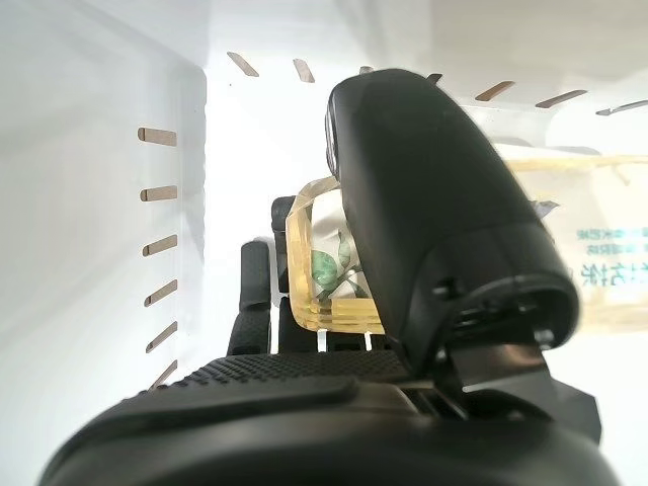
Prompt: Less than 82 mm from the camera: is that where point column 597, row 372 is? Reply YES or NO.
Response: NO

